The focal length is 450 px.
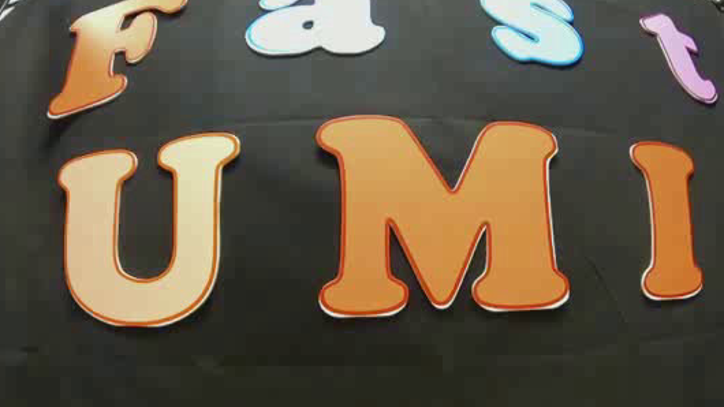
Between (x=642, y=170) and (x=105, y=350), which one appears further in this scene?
(x=642, y=170)

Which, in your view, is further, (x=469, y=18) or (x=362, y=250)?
(x=469, y=18)

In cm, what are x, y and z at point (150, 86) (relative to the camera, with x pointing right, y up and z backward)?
(-37.8, 26.4, -72.3)

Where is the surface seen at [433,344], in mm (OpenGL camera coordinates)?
(113, -241, -629)

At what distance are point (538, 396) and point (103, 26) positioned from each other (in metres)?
1.18

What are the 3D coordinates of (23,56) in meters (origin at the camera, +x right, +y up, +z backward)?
(-0.752, 0.445, -0.741)

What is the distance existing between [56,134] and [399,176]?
0.65m

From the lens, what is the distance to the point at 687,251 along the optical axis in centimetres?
67.5

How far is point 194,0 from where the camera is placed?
31.05 inches

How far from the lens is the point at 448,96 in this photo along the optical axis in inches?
29.57

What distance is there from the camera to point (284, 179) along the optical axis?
27.07 inches

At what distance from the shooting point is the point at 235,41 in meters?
0.76

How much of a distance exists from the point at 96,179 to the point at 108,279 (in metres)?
0.20

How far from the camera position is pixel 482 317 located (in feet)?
2.12

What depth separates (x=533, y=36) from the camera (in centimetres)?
80.1

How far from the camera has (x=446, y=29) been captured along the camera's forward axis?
2.617 feet

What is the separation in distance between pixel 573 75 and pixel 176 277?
2.734 ft

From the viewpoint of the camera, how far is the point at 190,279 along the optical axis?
0.63 metres

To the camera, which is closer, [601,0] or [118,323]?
[118,323]

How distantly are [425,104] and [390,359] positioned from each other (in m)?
0.48

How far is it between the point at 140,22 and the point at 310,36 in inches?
14.46
